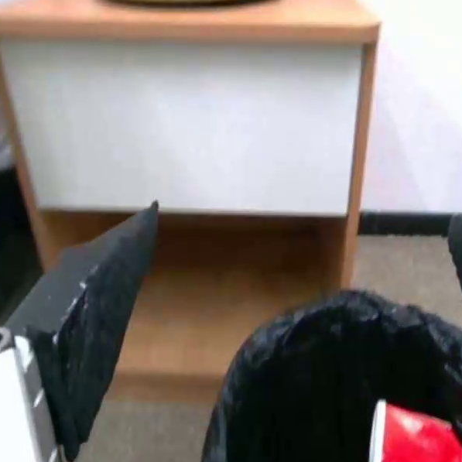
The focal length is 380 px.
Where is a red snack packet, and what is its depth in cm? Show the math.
Pixel: (412, 443)
Endpoints: (371, 437), (456, 438)
Span in the image = √((456 - 371)² + (438 - 437)²) = 85 px
Physical span ≈ 8.0 cm
Depth = focal length · physical span / span in the image = 380 · 8.0 / 85 = 35.8 cm
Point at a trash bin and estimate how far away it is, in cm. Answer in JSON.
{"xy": [306, 381], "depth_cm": 38.2}
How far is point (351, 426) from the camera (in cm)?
40.8
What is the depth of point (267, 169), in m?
0.412
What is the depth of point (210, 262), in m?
0.727
